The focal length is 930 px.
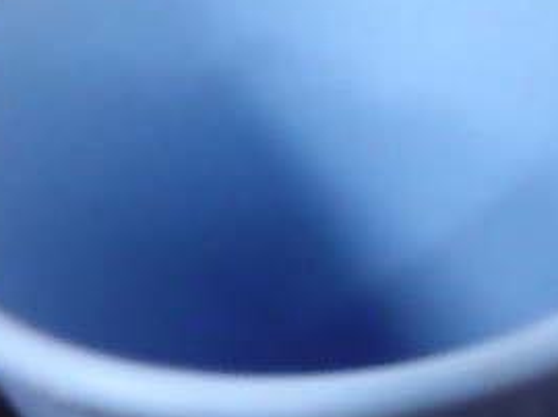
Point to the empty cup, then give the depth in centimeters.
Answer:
[335,151], 13.6 centimeters

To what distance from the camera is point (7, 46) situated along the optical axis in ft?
0.354

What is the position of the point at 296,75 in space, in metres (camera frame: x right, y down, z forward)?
(0.002, -0.019, 0.130)

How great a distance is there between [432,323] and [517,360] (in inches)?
3.35

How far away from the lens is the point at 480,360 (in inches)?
2.48

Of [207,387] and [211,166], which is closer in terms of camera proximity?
[207,387]

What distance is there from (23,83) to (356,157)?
1.94 inches

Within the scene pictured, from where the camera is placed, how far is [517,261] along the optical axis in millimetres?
129

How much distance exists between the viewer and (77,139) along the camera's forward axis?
0.383ft

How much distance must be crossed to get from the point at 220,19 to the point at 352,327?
0.057 metres

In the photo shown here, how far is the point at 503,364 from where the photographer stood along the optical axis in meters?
0.063

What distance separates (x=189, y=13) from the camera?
12.2 centimetres

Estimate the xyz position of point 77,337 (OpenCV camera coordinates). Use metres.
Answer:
(-0.024, 0.015, 0.115)

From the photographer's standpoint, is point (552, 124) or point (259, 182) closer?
point (552, 124)

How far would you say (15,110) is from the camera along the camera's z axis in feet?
0.356

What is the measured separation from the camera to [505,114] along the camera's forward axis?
121 millimetres

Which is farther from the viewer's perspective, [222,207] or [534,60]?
[222,207]

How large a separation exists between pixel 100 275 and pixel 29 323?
0.055 ft
